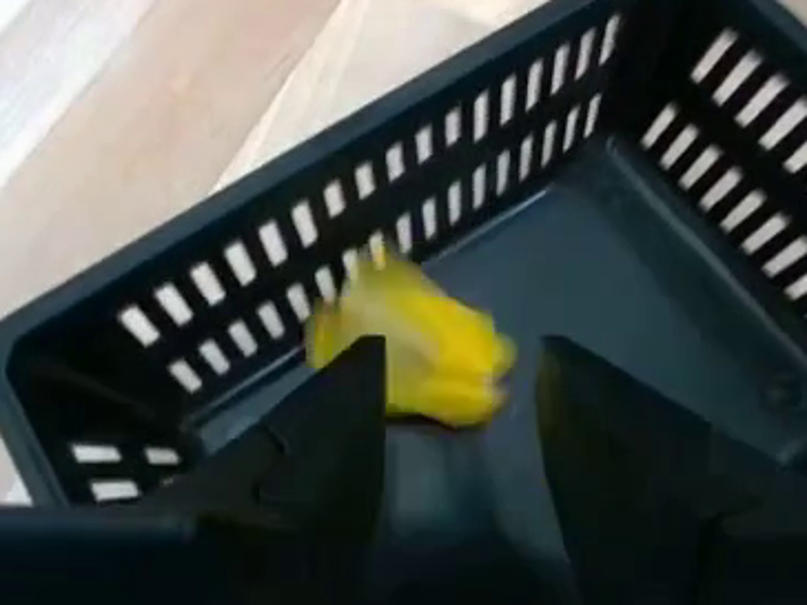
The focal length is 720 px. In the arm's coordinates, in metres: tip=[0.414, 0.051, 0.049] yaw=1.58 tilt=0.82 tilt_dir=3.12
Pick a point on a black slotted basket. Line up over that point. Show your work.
Black slotted basket: at (644, 171)
Going straight down, the gripper lands at: (432, 435)
Offset right in the image ≈ 0.055 m
Offset up in the image ≈ 0.065 m
Image right, in the arm's axes = (cos(yaw), sin(yaw)) = (cos(1.58), sin(1.58)) = (-0.009, 1.000)
Image up, in the arm's axes = (-sin(yaw), cos(yaw)) = (-1.000, -0.009)
Move = offset right × image right + offset up × image up = 0.055 × (-0.009, 1.000) + 0.065 × (-1.000, -0.009) = (-0.065, 0.054) m
New position = tip + move = (0.414, 0.051) + (-0.065, 0.054) = (0.349, 0.105) m
Distance to move = √((-0.065)² + 0.054²) = 0.085 m
Lined up before the move (within 0.02 m)? 0.085 ≥ 0.02, so no
